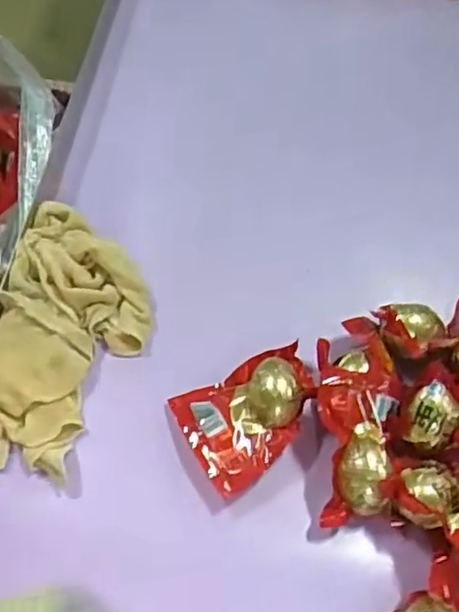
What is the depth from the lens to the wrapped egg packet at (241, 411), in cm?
48.5
